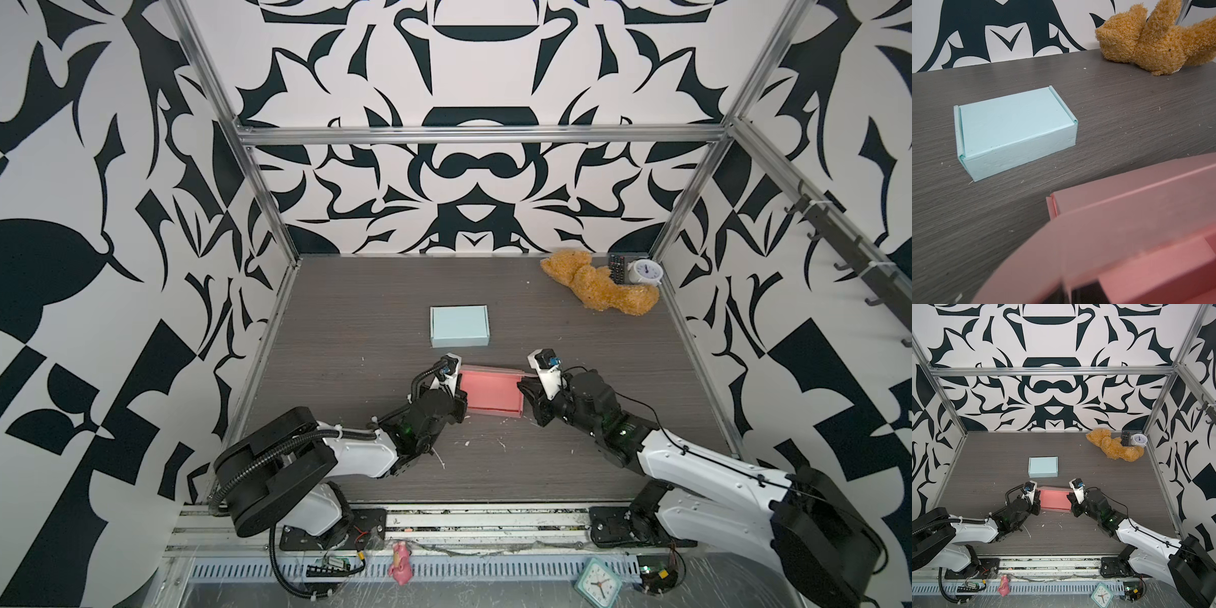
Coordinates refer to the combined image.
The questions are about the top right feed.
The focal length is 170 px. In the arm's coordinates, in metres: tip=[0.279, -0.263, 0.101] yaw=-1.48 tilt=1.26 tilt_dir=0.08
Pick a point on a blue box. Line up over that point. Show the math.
Blue box: pixel (1011, 126)
Spot straight below the gripper: (1060, 279)
Error right in the picture ~ -0.069 m
Error up in the picture ~ 0.149 m
Picture right, in the arm's axes = (cos(yaw), sin(yaw)) = (cos(-1.48), sin(-1.48)) = (0.091, -0.996)
Picture up, in the arm's axes = (-sin(yaw), cos(yaw)) = (0.996, 0.091)
Move = error right * picture right + error up * picture up = -0.069 * (0.091, -0.996) + 0.149 * (0.996, 0.091) = (0.142, 0.082) m
Target = tip + move = (0.279, -0.263) + (0.142, 0.082) = (0.421, -0.181) m
Distance to move = sqrt(0.142**2 + 0.082**2) = 0.164 m
Lined up already (within 0.02 m)? 0.164 >= 0.02, so no
